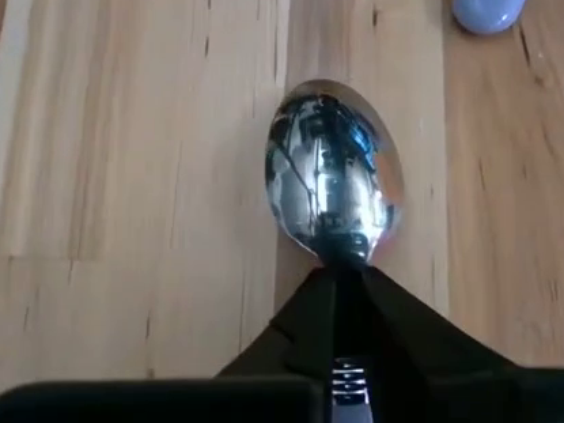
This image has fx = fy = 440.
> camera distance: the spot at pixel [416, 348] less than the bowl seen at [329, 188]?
yes
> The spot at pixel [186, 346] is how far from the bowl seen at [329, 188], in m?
0.051 m
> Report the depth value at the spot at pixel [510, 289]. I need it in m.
0.100 m
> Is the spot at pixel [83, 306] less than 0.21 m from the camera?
yes
